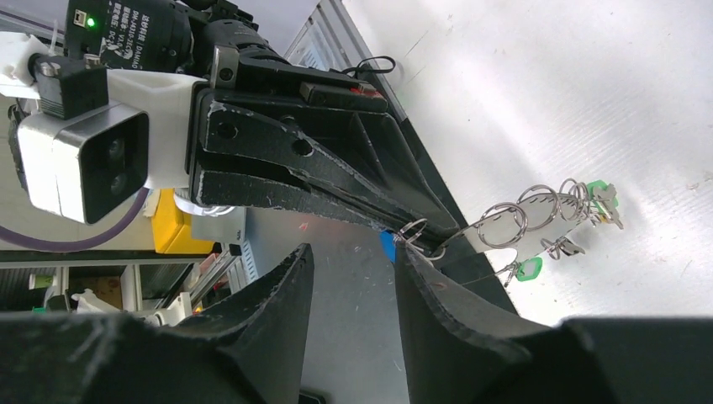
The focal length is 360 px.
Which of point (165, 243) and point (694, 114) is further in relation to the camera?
point (165, 243)

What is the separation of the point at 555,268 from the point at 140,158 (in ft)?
1.22

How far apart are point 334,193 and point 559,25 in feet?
1.19

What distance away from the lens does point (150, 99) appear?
15.8 cm

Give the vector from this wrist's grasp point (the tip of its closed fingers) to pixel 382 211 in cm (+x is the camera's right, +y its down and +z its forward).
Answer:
(1.3, -1.5, 2.2)

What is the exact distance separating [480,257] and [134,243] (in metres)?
2.60

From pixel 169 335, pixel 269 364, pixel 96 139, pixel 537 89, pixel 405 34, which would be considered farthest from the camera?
pixel 405 34

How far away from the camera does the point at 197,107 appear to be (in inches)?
6.35

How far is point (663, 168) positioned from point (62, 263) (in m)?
2.78

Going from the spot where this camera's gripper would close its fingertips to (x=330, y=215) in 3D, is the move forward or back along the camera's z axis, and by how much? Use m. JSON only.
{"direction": "forward", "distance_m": 0.032}

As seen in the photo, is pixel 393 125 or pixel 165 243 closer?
pixel 393 125

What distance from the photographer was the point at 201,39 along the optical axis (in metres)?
0.23

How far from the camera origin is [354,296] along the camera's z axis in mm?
563

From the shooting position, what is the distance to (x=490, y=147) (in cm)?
42.8

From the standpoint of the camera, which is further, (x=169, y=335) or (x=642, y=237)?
(x=642, y=237)

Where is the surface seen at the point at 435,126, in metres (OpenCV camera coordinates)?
(0.105, -0.105, 0.485)

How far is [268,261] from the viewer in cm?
73.7

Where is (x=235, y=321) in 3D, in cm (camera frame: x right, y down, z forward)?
(-2.3, 2.3, 7.0)

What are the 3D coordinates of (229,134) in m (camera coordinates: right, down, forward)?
(-0.056, -0.031, 0.158)

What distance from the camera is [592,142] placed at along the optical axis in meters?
0.35

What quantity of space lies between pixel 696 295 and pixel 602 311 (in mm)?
69

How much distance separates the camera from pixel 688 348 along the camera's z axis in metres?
0.03

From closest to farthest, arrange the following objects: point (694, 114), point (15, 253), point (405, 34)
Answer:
point (694, 114), point (405, 34), point (15, 253)

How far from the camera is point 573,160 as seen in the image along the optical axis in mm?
365

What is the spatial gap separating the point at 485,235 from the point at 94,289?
290.4 cm

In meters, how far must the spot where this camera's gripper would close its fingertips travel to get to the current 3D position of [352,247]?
0.43

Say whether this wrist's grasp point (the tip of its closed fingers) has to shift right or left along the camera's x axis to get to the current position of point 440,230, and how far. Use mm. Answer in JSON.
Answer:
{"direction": "right", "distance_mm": 40}
